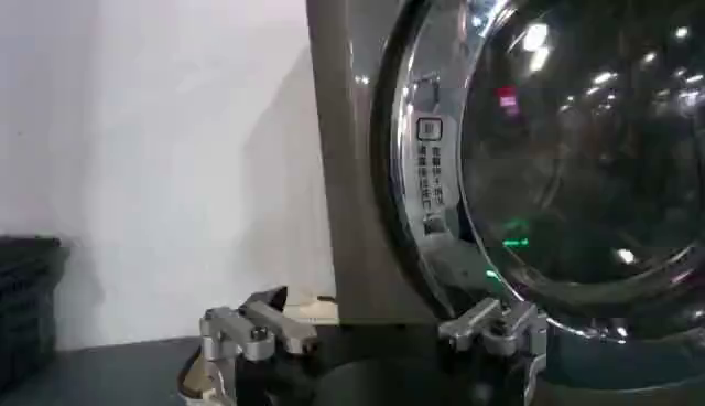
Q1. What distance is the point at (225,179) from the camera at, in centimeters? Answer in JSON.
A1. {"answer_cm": 124.0}

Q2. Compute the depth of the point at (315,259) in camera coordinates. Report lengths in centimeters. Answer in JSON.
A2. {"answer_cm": 127.8}

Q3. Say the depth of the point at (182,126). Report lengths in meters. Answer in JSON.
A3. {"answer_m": 1.219}

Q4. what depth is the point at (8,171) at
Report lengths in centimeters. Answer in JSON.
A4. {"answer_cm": 120.3}

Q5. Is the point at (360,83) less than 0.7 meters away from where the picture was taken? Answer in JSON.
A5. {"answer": true}

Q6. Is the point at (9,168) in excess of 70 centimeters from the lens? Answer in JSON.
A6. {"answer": true}

